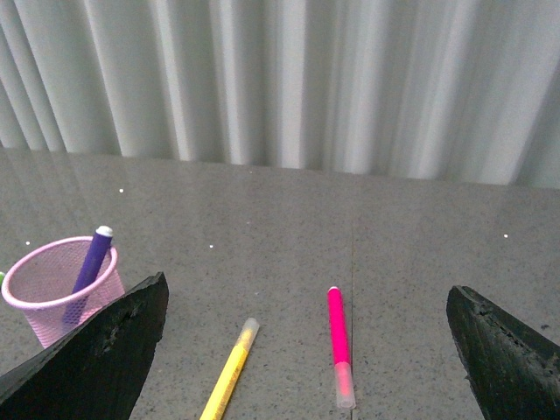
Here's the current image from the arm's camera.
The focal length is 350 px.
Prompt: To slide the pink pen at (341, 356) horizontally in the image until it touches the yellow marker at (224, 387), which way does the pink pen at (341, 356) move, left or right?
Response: left

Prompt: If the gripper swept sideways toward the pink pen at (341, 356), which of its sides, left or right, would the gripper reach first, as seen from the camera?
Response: left

